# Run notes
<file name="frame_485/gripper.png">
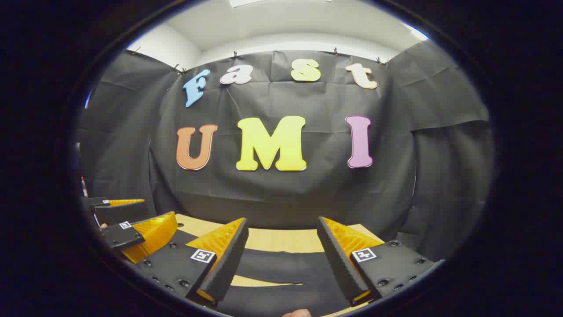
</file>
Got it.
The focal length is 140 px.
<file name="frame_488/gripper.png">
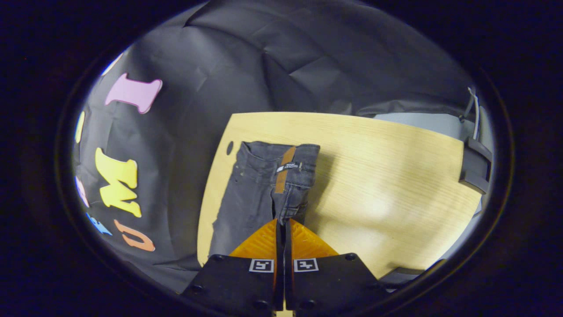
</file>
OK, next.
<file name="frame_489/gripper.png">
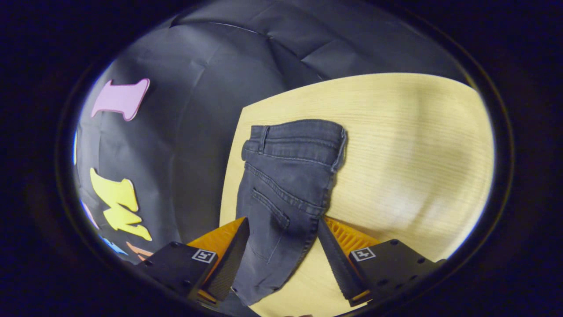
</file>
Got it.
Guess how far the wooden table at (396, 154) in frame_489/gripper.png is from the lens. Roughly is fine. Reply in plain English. It's about 9 cm away.
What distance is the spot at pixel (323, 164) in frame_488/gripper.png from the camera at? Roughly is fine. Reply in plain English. Roughly 21 cm from the viewpoint.
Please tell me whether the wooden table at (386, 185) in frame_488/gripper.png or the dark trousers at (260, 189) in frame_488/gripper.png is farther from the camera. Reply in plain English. The dark trousers is more distant.
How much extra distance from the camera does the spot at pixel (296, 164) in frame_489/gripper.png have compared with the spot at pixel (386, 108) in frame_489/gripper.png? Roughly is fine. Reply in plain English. 7 cm.
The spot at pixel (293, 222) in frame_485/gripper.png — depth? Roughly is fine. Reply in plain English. About 69 cm.
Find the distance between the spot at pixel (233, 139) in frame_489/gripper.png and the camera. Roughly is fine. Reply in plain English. I'd estimate 49 cm.
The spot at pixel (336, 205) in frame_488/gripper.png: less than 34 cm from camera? yep
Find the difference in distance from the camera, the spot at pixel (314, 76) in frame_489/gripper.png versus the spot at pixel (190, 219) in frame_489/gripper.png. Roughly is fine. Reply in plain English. It's 18 cm deeper.
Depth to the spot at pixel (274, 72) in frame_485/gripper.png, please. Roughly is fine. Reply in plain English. About 75 cm from the camera.
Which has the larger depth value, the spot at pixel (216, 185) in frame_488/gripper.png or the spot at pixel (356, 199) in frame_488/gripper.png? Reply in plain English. The spot at pixel (216, 185) in frame_488/gripper.png is further.
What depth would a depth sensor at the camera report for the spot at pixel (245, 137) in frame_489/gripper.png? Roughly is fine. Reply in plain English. Looks like 38 cm.
